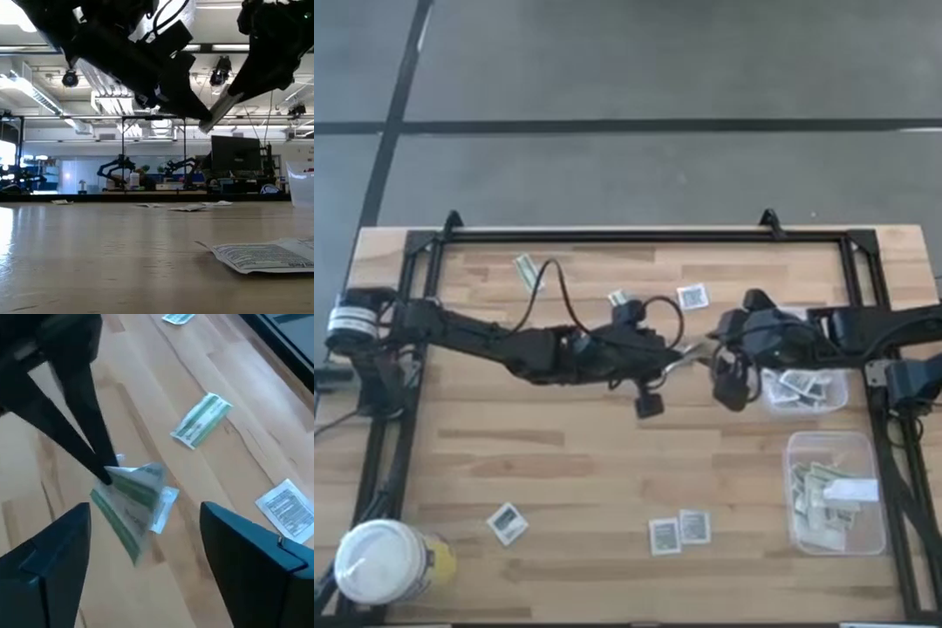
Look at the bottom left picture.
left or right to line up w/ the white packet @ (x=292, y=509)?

Right.

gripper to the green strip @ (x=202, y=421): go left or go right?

Right.

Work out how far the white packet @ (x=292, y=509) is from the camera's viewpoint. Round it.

29 centimetres.

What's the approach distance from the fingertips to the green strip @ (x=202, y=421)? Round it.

24 centimetres.

